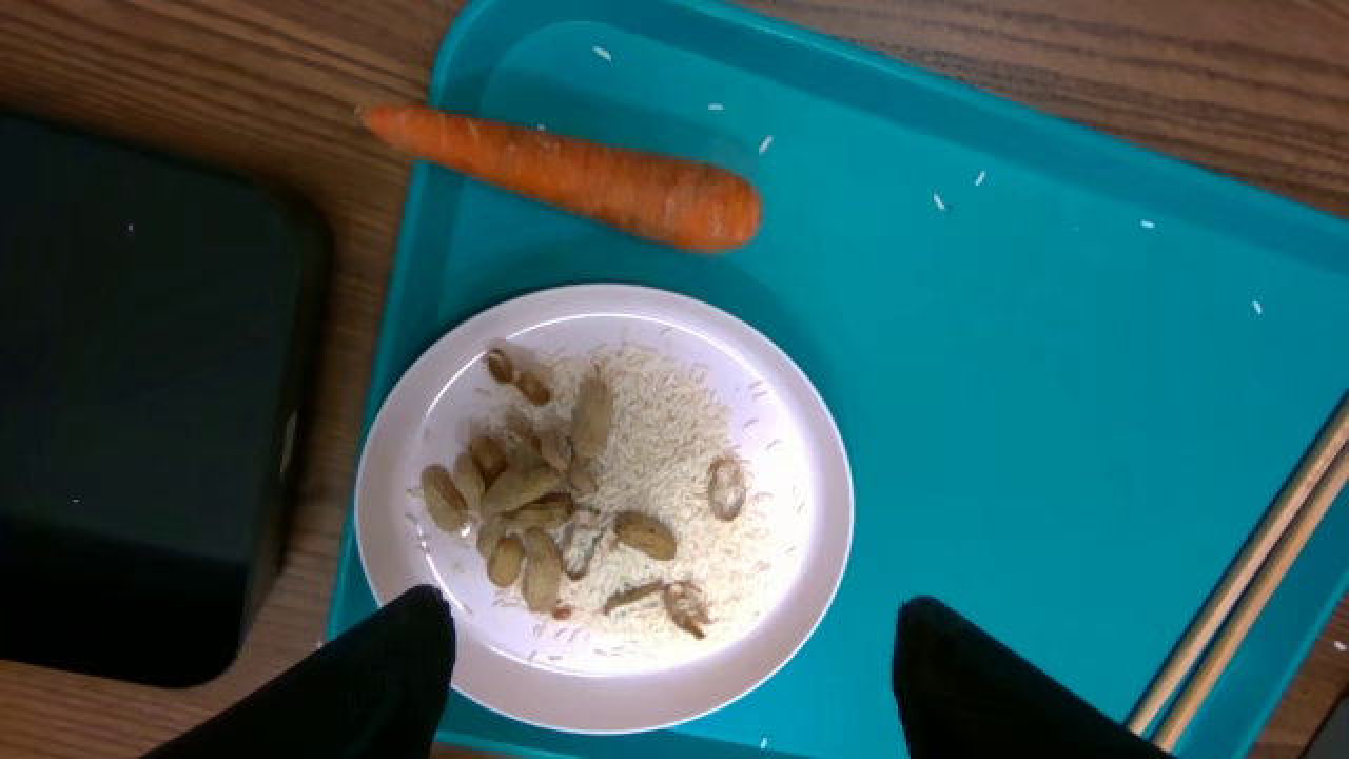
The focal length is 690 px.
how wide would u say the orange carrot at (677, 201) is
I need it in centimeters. 2.1 centimeters.
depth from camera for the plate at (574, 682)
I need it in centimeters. 28.9 centimeters.
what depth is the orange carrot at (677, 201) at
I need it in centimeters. 22.0 centimeters.
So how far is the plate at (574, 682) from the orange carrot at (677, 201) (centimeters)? 20.2 centimeters.
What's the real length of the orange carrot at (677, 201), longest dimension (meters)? 0.124 meters.
